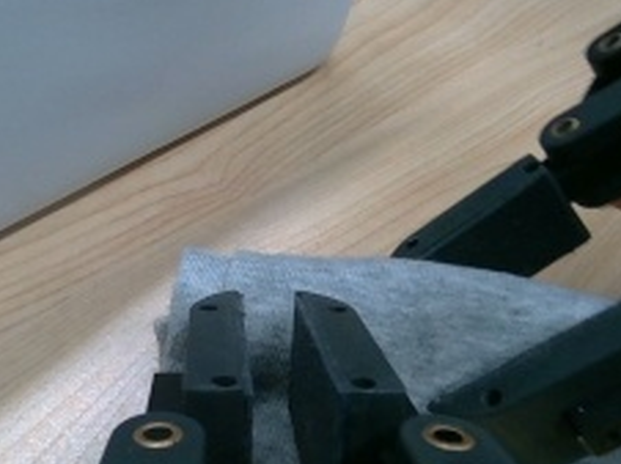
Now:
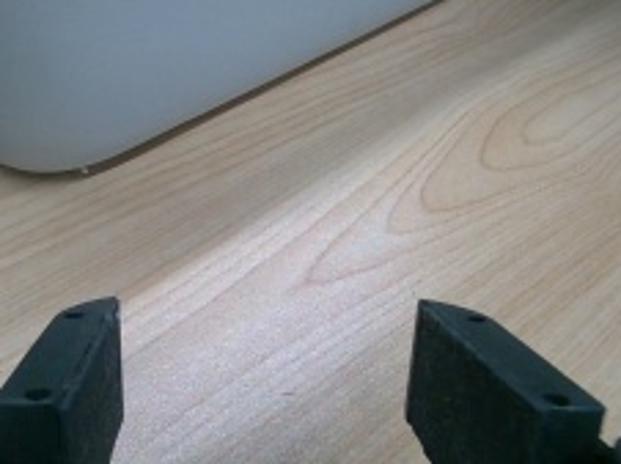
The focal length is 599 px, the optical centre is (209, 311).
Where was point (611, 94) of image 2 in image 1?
hidden
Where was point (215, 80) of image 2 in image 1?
out of view
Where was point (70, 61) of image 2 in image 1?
out of view
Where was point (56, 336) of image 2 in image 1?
on the gripper
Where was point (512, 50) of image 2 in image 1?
[259, 217]
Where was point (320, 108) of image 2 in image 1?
out of view
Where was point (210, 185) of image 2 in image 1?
out of view
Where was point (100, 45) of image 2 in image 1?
out of view
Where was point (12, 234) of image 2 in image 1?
out of view
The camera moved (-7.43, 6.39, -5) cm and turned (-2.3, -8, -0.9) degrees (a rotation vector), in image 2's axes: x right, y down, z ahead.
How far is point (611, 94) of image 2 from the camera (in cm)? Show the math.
Same point in image 1: hidden, so can't triangulate
Depth ≈ 20.8 cm
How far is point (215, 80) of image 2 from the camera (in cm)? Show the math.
Same point in image 1: out of view, so can't triangulate
Depth ≈ 17.9 cm
